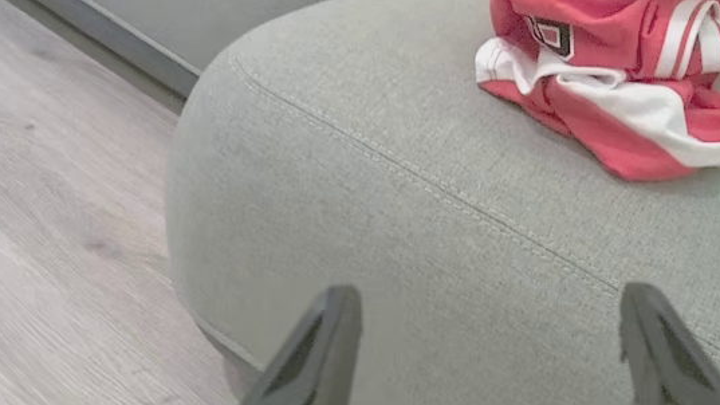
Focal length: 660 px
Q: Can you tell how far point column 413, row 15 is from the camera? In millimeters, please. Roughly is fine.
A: 514 mm
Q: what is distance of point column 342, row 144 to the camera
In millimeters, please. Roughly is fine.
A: 422 mm
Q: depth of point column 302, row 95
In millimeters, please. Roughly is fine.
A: 446 mm
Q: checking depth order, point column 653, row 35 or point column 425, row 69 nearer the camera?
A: Point column 653, row 35
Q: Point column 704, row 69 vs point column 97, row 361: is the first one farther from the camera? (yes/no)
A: No
